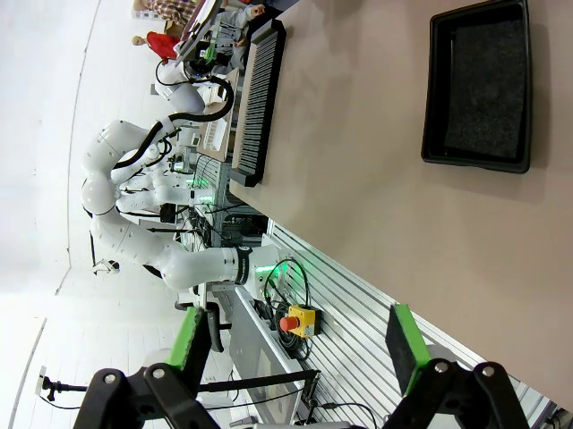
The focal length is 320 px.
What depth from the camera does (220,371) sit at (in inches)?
123.73

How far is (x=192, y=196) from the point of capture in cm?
207.9

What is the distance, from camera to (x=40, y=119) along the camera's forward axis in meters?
3.632

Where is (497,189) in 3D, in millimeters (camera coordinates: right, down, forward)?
(214, -32, 281)

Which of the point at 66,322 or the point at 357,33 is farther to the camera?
the point at 66,322

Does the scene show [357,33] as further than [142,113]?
No

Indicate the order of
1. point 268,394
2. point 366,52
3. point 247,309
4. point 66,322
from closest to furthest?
point 366,52
point 268,394
point 247,309
point 66,322

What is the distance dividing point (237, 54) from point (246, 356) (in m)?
2.070

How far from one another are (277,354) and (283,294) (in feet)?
0.647

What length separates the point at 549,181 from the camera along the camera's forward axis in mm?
226

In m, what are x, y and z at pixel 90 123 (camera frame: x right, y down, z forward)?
(-2.989, -1.471, 4.090)

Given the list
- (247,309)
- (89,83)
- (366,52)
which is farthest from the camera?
(89,83)

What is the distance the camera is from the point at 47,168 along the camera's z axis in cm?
396.5

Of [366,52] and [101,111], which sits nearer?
[366,52]

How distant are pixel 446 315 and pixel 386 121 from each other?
0.926ft

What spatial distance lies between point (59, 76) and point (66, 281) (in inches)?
125.44

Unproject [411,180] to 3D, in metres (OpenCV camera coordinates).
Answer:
(0.160, -0.053, 0.396)

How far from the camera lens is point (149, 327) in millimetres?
3857

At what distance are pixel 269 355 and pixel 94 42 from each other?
15.987ft

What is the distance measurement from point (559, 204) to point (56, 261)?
607.3 centimetres

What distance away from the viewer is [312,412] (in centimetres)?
83.7

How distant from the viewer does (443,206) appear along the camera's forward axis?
0.346 metres

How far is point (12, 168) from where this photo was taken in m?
3.625
